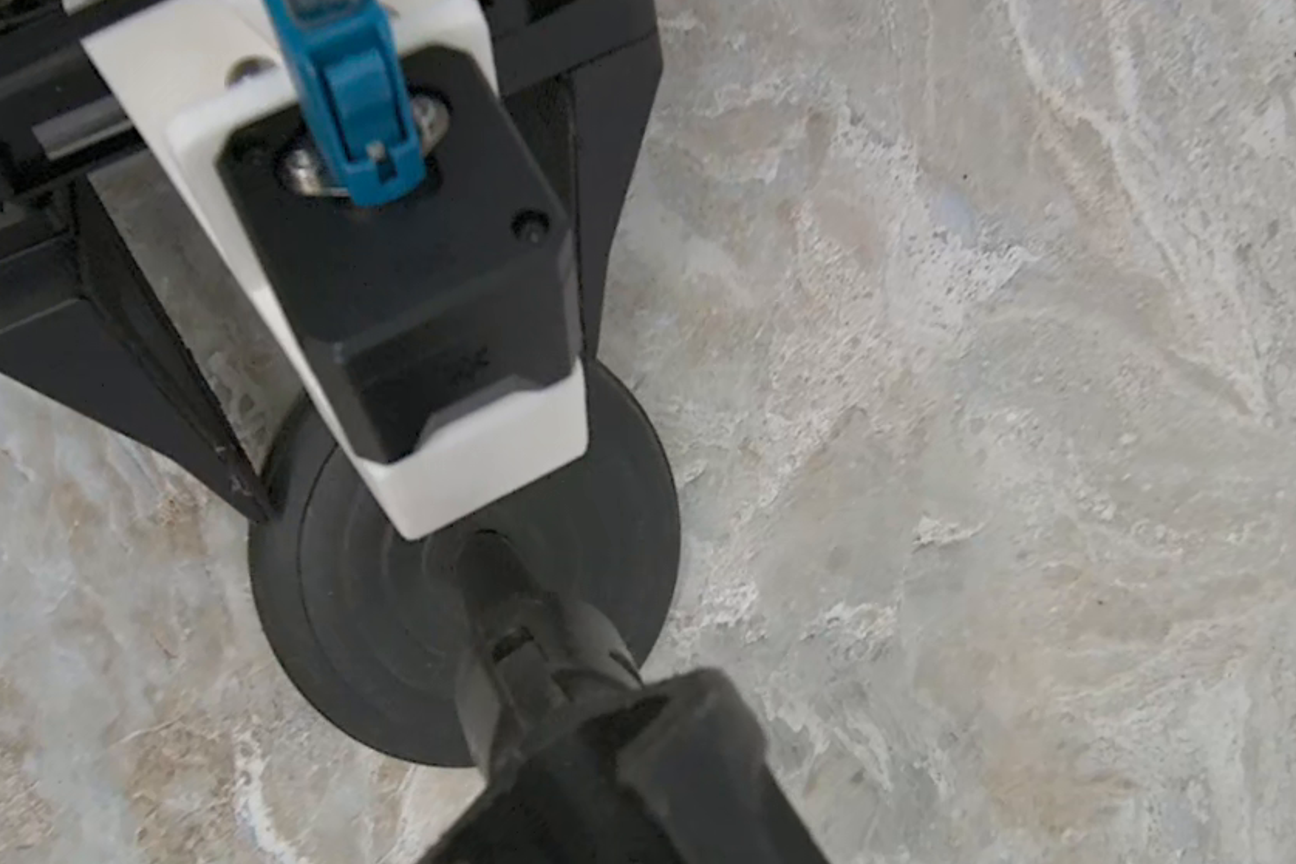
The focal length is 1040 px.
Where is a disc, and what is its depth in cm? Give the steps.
Position in the image: (353, 589)
Opposite edges: (255, 600), (678, 543)
Size in the image = √((678 - 255)² + (600 - 543)²) = 427 px
Real size ≈ 11.2 cm
Depth = focal length × real size / size in the image = 1040 × 11.2 / 427 = 27.3 cm
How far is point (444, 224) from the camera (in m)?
0.132
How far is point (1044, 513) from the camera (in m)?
0.350
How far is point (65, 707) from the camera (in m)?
0.261
